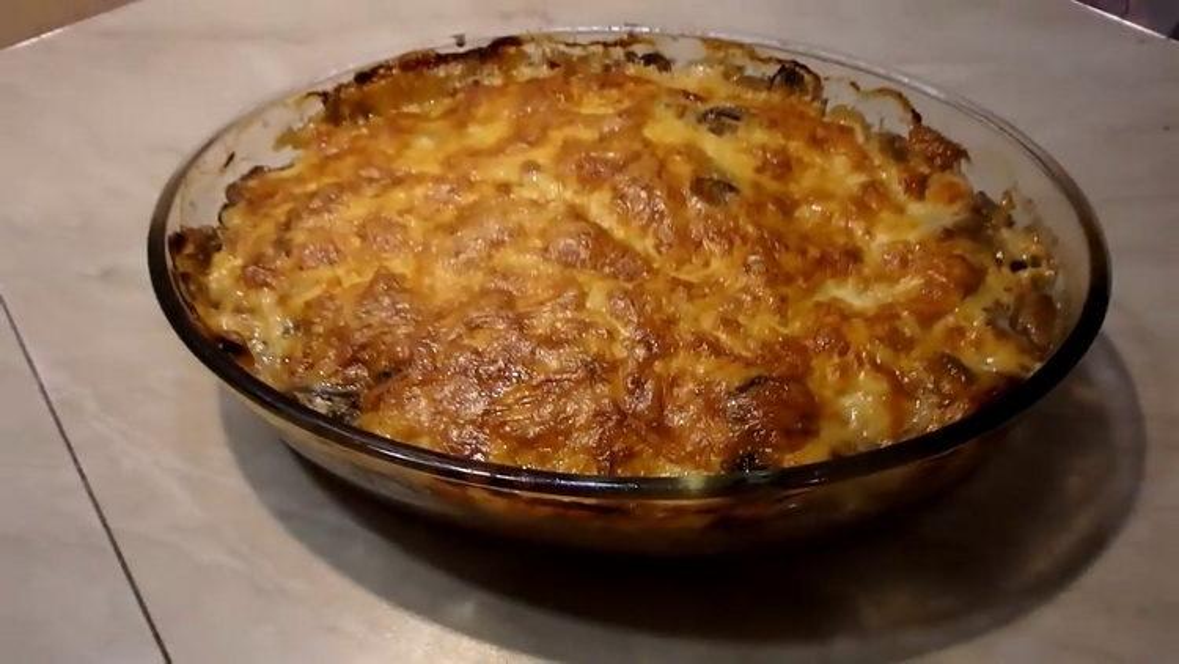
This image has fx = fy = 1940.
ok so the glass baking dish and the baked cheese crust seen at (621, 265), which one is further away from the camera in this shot the baked cheese crust
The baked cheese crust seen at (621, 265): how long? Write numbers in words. twenty-eight centimetres
